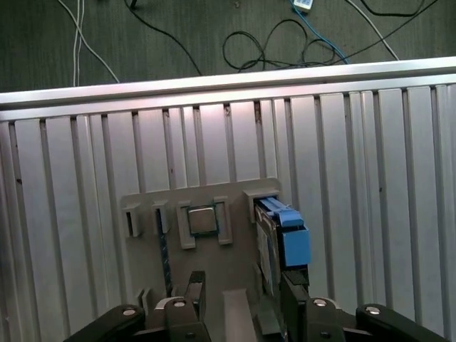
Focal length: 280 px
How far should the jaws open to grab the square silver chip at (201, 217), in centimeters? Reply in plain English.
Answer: The width across the square silver chip at (201, 217) works out to 3.3 cm.
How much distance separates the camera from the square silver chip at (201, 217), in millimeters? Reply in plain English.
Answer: The camera sees the square silver chip at (201, 217) at a depth of 353 mm.
